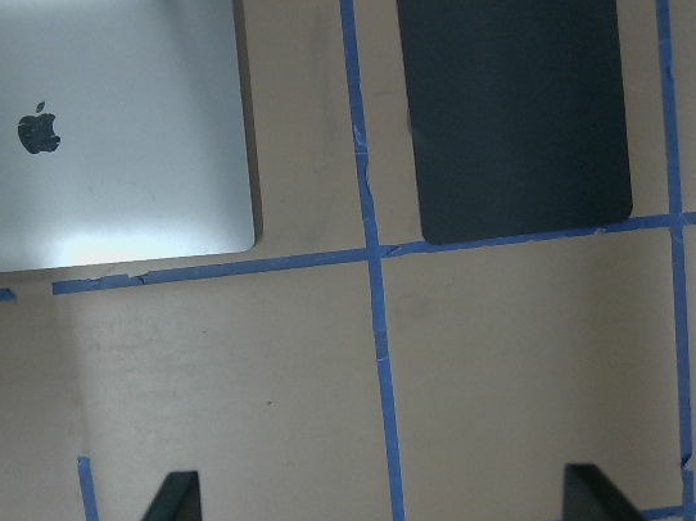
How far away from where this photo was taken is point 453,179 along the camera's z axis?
461mm

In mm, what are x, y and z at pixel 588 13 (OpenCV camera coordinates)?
(183, -188, 453)

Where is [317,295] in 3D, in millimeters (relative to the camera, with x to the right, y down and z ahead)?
(-24, 28, 468)

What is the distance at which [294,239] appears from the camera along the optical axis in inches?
18.23

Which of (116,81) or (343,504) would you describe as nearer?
(116,81)

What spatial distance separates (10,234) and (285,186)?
0.700 ft

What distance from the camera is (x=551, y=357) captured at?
479 mm

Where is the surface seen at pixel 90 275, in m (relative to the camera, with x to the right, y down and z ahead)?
(-0.201, 0.012, 0.460)

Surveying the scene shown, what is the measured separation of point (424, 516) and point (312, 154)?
1.008 feet

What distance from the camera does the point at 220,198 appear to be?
0.453 m

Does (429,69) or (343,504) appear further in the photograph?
(343,504)

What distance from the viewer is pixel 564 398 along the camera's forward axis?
1.584 ft

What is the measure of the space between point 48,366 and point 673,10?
0.560 m

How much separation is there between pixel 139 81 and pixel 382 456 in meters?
0.349

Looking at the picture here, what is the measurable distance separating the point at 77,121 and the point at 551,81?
1.185 ft

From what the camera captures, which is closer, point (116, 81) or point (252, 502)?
point (116, 81)

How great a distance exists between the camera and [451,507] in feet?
1.601

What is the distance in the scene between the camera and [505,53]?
17.83 inches

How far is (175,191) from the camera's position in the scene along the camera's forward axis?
0.452 m

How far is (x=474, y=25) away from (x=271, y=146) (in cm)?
17.9

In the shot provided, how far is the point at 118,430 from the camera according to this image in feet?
1.550
